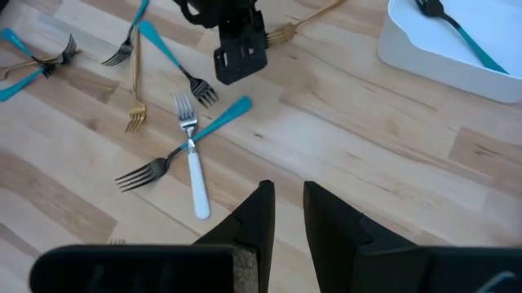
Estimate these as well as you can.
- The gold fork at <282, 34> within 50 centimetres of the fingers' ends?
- Yes.
